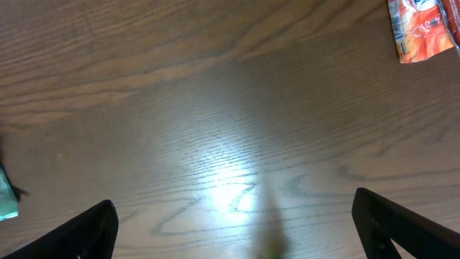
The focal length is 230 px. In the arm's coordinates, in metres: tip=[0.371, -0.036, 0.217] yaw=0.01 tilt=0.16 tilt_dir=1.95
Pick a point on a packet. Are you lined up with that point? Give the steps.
Packet: pixel (422, 37)
Going straight down, the gripper lands at: (238, 108)
Gap right in the image ~ 0.196 m
Gap up in the image ~ 0.088 m
Image right, in the arm's axes = (cos(yaw), sin(yaw)) = (cos(0.01), sin(0.01)) = (1.000, 0.010)
Image up, in the arm's axes = (-sin(yaw), cos(yaw)) = (-0.010, 1.000)
Move = gap right * image right + gap up * image up = 0.196 * (1.000, 0.010) + 0.088 * (-0.010, 1.000) = (0.195, 0.090) m
New position = tip + move = (0.371, -0.036) + (0.195, 0.090) = (0.566, 0.054) m
Distance to move = sqrt(0.195**2 + 0.090**2) = 0.215 m
Lined up (within 0.02 m)? 0.215 >= 0.02, so no
